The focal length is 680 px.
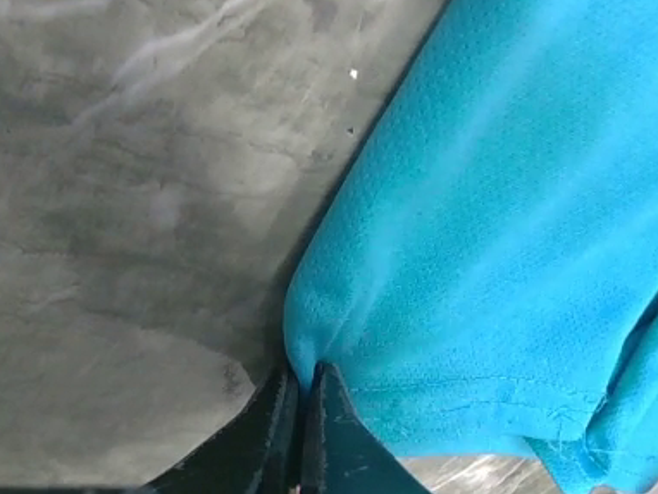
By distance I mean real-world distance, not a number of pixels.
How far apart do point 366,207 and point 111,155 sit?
0.152ft

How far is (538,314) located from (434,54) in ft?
0.287

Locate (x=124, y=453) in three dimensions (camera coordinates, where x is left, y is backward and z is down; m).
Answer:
(0.045, -0.145, 0.045)

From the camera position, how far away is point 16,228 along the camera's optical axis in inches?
4.04

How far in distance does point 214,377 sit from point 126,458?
0.028m

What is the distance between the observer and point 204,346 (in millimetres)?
136

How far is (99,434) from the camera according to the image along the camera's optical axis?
0.453 ft

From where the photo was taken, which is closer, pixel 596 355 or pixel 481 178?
pixel 481 178

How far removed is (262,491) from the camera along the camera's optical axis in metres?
0.076

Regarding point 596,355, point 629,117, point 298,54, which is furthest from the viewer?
point 596,355

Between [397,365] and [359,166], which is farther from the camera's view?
[397,365]

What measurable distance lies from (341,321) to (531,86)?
5.8 cm

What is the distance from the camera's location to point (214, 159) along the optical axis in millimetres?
111

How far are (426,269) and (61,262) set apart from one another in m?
0.074

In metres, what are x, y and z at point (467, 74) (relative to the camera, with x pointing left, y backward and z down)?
(-0.024, -0.118, -0.030)

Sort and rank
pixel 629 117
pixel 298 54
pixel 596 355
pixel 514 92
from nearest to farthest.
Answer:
pixel 298 54
pixel 514 92
pixel 629 117
pixel 596 355

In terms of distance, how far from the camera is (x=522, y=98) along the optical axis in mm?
130

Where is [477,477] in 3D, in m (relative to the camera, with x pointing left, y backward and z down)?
(-0.054, -0.236, 0.083)

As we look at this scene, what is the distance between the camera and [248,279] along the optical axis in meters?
0.130

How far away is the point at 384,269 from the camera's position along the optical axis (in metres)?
0.138

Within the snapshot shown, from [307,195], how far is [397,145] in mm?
18

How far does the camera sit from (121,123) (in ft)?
0.329

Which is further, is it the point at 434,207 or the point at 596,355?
the point at 596,355
